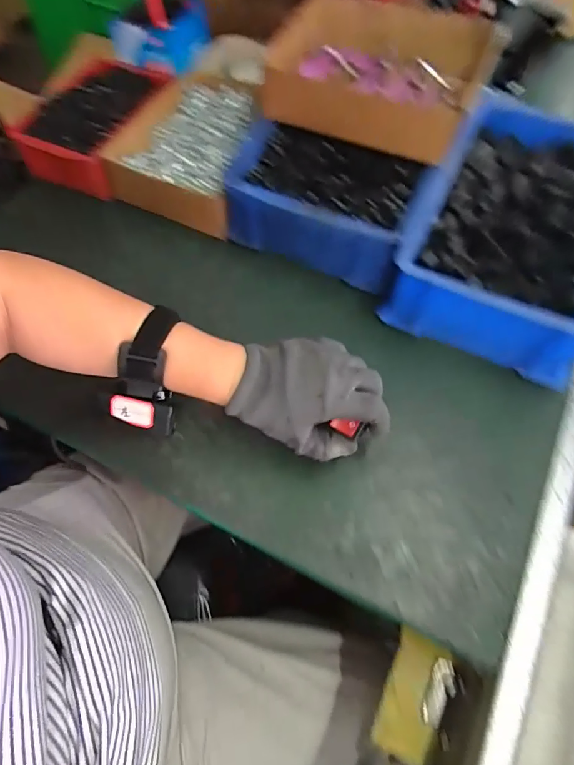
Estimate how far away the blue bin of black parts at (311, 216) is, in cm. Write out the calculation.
Edges: (225, 172), (399, 235)
Actual span: about 20.6 cm
Apparent span = sqrt((399 - 225)^2 + (235 - 172)^2) = 185 px
Focal length: about 430 px
Depth = focal length * actual span / apparent span = 430 * 20.6 / 185 = 47.9 cm
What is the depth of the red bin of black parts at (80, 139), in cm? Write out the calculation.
Edges: (115, 60), (53, 184)
Actual span: about 17.7 cm
Apparent span = sqrt((115 - 53)^2 + (184 - 60)^2) = 139 px
Depth = focal length * actual span / apparent span = 430 * 17.7 / 139 = 54.8 cm
